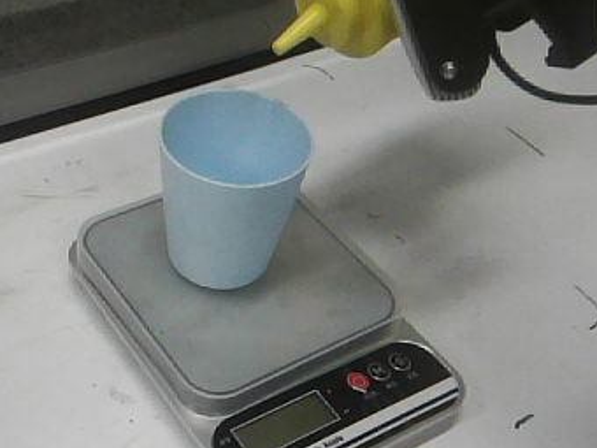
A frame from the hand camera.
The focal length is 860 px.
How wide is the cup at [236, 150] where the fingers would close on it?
The cup at [236, 150] is approximately 6.4 centimeters in width.
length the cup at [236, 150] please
Physically, the cup at [236, 150] is about 10.0 centimeters in length.
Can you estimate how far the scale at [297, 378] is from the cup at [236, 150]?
A string stretched from the cup at [236, 150] to the scale at [297, 378] would measure 12.4 centimeters.
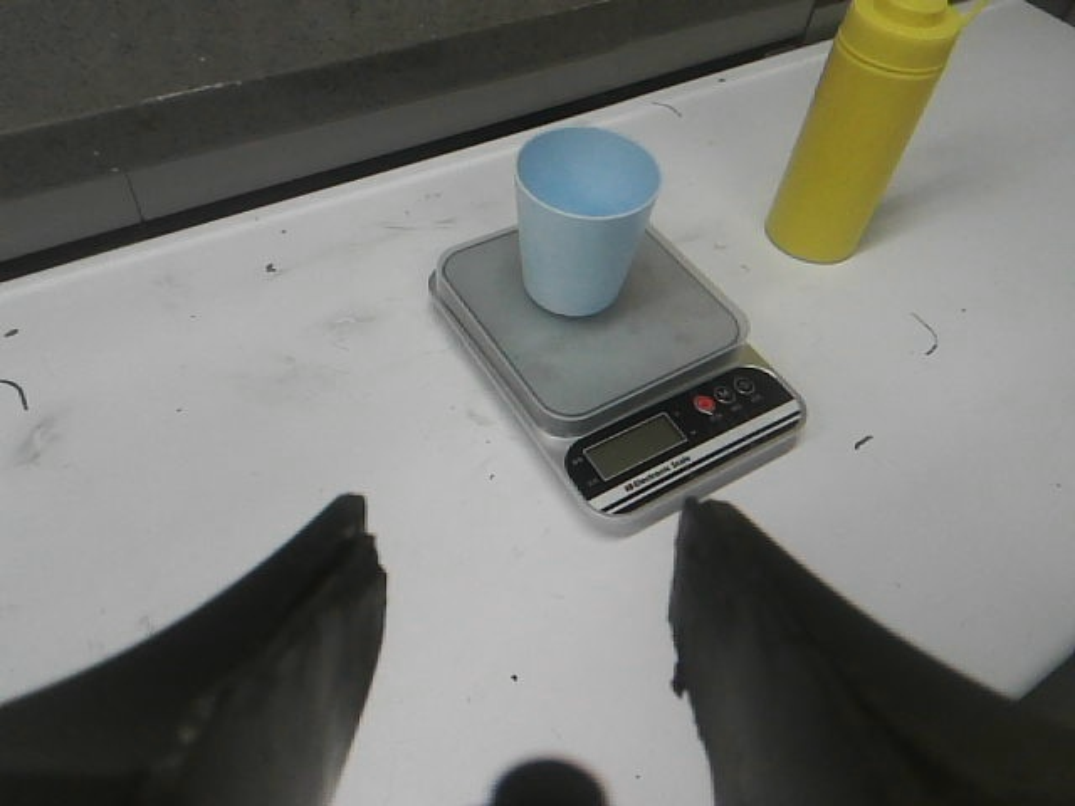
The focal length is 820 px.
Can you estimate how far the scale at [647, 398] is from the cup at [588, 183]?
A string stretched from the cup at [588, 183] to the scale at [647, 398] would measure 12.2 centimeters.
